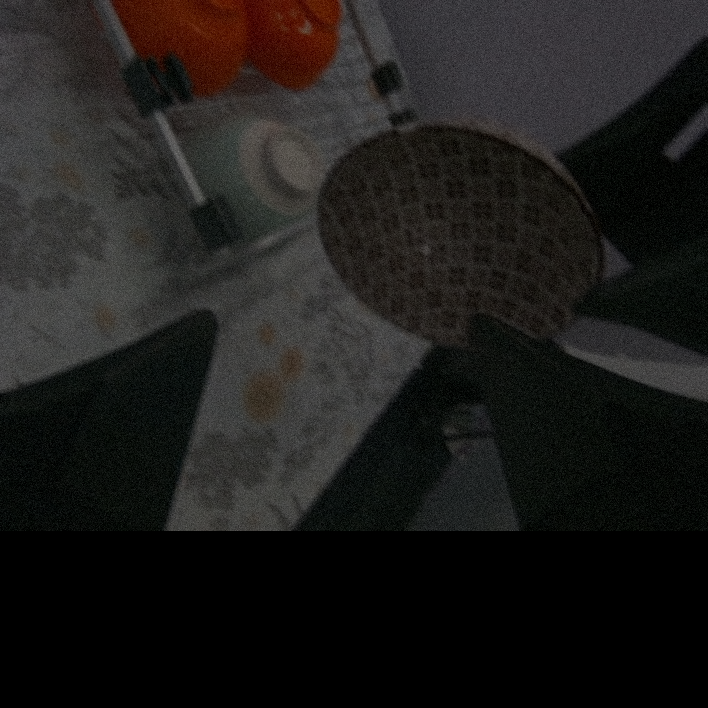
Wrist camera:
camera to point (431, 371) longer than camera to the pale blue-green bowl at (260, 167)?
Yep
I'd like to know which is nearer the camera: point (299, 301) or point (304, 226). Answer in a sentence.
Of point (304, 226) and point (299, 301), the one nearer the lens is point (304, 226).
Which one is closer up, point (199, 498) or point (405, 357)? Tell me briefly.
Depth-wise, of point (199, 498) and point (405, 357), the nearer is point (199, 498).
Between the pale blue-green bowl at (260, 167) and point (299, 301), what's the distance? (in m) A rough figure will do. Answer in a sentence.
The actual distance between the pale blue-green bowl at (260, 167) and point (299, 301) is close to 0.16 metres.
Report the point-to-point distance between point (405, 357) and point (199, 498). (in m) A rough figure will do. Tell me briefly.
Point (405, 357) and point (199, 498) sit about 0.29 metres from each other.
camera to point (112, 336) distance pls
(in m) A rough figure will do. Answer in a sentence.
The distance from the camera to point (112, 336) comes out to 0.28 metres.
